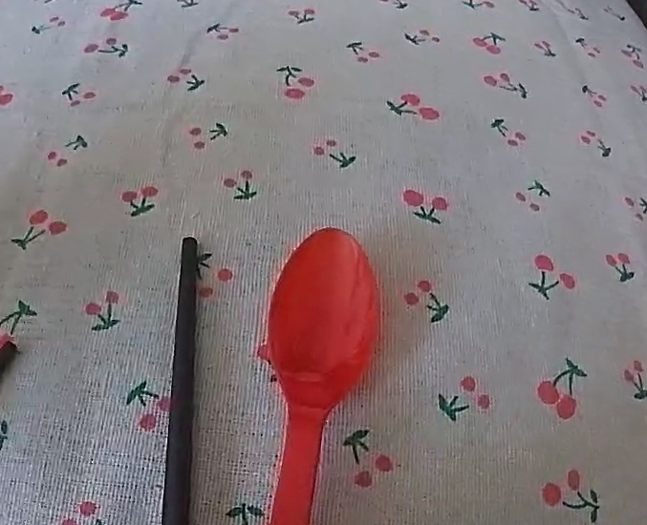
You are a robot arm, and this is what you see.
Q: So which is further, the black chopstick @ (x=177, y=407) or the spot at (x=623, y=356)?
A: spot at (x=623, y=356)
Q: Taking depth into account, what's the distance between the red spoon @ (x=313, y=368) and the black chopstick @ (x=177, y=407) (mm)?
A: 33
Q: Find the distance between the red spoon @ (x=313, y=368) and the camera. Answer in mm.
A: 136
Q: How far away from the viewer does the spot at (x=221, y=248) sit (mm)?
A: 161
